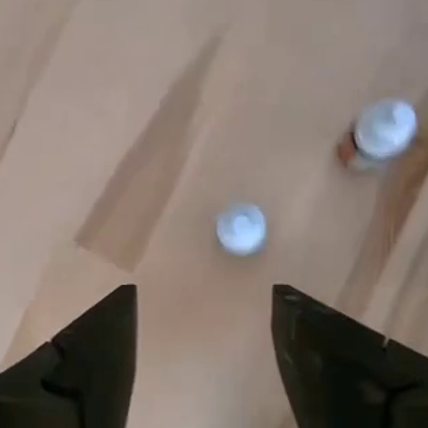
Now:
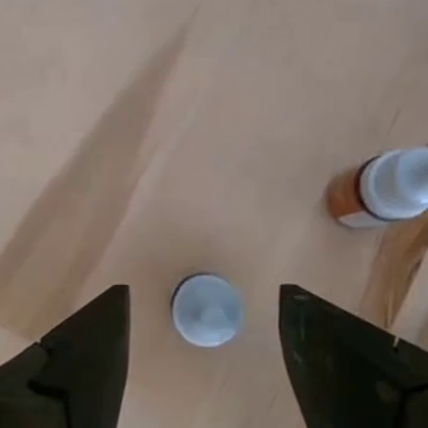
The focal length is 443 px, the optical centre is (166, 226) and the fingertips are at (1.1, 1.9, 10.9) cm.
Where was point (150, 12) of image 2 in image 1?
[192, 21]
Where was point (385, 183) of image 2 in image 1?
[368, 132]
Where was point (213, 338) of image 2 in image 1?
[248, 248]
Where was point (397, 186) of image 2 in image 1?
[376, 132]
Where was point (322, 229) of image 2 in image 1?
[335, 173]
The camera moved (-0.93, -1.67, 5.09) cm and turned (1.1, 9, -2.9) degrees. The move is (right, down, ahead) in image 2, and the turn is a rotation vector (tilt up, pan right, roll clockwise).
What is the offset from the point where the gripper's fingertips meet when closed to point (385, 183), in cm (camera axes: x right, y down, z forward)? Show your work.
Match in image 1: (368, 132)
Lens distortion: small
Without the rotation = (368, 132) rotated by (-1.1, -9, 2.9) degrees = (292, 154)
Parallax in x = 292 − 385 = -93 px
Pixels from centre = 292 − 166 = 126 px
Depth = (focal length × move right − pixels from centre × move ahead) / parallax = (443 × (-0.93) − 126 × 5.09) / (-93) = (-411.99 − 641.34) / (-93) = -1053.33 / (-93) = 11.3 cm
Right of the camera = (x − centre x) × depth / focal length = (385 − 166) × 11.3 / 443 = 5.6 cm
Down from the camera = (y − centre y) × depth / focal length = (183 − 226) × 11.3 / 443 = -1.1 cm
From the fingertips = (right, down, depth) − fingertips = (5.6, -1.1, 11.3) − (1.1, 1.9, 10.9) = (4.5, -3.0, 0.4) cm
Would closing now pinch that exact spot? no
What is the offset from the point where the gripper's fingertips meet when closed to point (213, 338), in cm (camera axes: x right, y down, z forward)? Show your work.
Match in image 1: (248, 248)
Lens distortion: small
Without the rotation = (248, 248) rotated by (-1.1, -9, 2.9) degrees = (176, 258)
Parallax in y = 258 − 338 = -80 px
Pixels from centre = 258 − 226 = 32 px
Depth = (focal length × move down − pixels from centre × move ahead) / parallax = (443 × (-1.67) − 32 × 5.09) / (-80) = (-739.81 − 162.88) / (-80) = -902.69 / (-80) = 11.3 cm
Right of the camera = (x − centre x) × depth / focal length = (213 − 166) × 11.3 / 443 = 1.2 cm
Down from the camera = (y − centre y) × depth / focal length = (338 − 226) × 11.3 / 443 = 2.9 cm
From the fingertips = (right, down, depth) − fingertips = (1.2, 2.9, 11.3) − (1.1, 1.9, 10.9) = (0.1, 1.0, 0.4) cm
Would closing now pinch that exact spot? maybe
